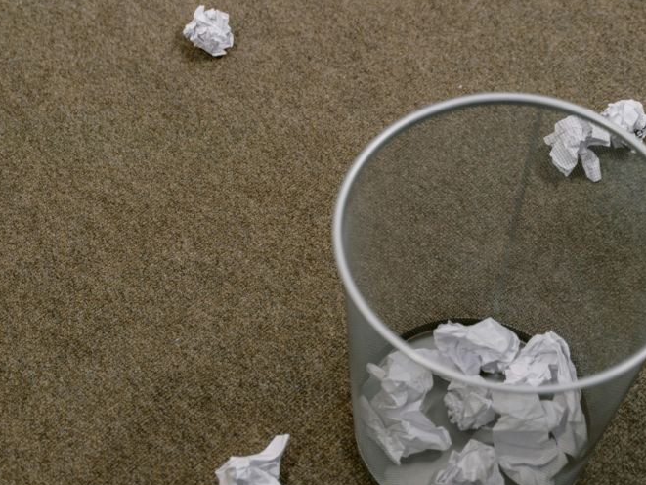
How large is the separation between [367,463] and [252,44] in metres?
0.66

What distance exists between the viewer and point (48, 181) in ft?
3.86

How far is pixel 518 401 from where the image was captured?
2.79 feet

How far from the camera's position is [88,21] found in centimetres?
134

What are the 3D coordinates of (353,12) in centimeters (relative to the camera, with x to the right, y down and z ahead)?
(4, -34, 134)

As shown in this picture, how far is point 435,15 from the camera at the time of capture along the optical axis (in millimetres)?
1333

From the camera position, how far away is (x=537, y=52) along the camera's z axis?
4.25 ft

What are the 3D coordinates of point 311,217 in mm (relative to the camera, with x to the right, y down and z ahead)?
(-15, -32, 1147)

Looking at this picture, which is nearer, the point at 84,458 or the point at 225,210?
the point at 84,458

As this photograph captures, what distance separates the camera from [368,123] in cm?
123

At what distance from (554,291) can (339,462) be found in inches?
11.9

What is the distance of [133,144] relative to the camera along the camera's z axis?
47.6 inches

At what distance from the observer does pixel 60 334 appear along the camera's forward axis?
105 cm

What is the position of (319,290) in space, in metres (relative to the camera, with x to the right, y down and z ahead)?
(-0.01, 0.06, 1.09)

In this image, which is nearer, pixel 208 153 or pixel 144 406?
pixel 144 406

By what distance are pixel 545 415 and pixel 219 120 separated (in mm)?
615

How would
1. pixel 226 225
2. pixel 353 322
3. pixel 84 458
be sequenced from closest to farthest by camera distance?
pixel 353 322, pixel 84 458, pixel 226 225

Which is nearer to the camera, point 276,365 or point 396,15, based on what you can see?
point 276,365

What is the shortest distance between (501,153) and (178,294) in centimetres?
42

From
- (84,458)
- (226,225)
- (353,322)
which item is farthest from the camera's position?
(226,225)

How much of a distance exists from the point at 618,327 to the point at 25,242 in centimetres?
72

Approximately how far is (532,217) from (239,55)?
52cm

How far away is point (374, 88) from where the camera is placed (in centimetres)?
126
